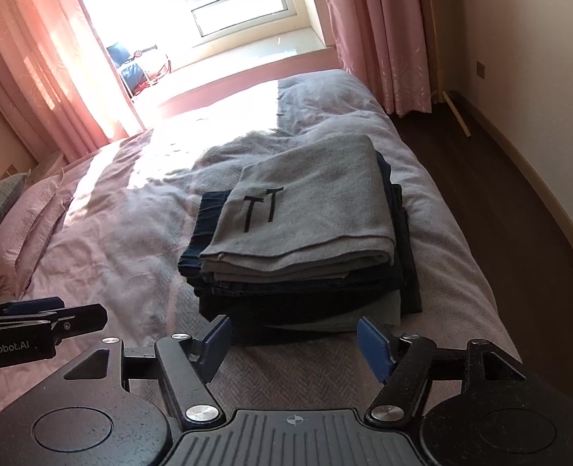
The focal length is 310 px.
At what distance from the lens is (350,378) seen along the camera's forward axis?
1.300 ft

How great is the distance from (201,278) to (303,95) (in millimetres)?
745

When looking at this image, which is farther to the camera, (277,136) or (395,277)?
(277,136)

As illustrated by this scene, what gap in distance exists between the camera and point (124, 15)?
67.40 inches

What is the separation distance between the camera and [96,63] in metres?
1.36

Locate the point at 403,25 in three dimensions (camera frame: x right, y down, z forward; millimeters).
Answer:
(617, -1124, 1352)

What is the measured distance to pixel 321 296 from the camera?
0.42 metres

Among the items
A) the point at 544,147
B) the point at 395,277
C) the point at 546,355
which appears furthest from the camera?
the point at 544,147

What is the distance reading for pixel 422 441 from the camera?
45 mm

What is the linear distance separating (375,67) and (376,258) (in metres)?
1.72

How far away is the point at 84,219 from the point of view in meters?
0.94

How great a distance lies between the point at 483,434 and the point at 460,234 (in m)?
0.54

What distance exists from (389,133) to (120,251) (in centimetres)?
75.5

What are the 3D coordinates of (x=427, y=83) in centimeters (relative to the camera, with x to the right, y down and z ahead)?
(86.3, -93.8, 166.6)

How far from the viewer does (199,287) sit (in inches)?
17.64

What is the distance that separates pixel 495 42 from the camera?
3.638 feet

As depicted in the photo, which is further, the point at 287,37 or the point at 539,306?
the point at 287,37
